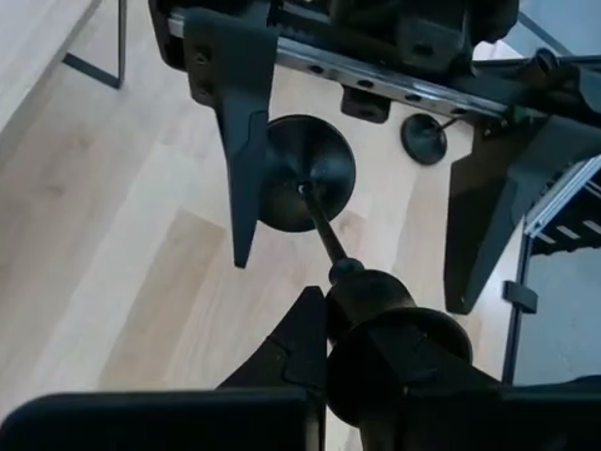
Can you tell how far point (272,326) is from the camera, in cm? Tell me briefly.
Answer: Seen from the camera, point (272,326) lies at a depth of 38.8 cm.
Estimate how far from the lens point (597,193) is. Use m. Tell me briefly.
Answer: Point (597,193) has a depth from the camera of 0.620 m.
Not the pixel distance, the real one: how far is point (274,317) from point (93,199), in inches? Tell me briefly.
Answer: The Euclidean distance from point (274,317) to point (93,199) measures 7.7 in.
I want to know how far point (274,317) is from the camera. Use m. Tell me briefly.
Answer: The distance between the lens and point (274,317) is 0.391 m.
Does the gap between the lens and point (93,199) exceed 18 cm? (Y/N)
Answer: Y
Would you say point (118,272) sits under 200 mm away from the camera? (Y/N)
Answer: N
